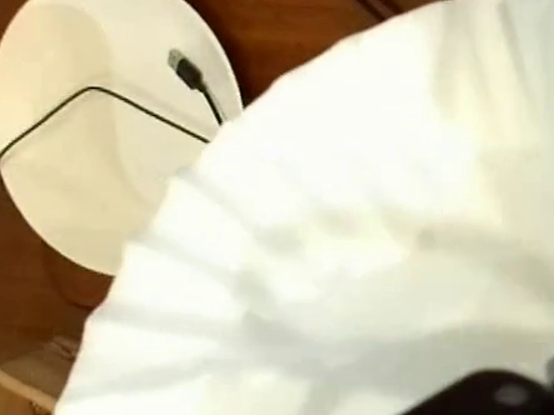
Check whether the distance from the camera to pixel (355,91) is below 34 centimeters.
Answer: yes
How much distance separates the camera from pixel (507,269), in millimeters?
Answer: 185
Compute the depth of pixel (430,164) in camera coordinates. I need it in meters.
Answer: 0.194
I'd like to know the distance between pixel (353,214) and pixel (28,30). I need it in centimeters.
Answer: 58.4
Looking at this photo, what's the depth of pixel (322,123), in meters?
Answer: 0.201
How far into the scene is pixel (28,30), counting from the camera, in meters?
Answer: 0.734
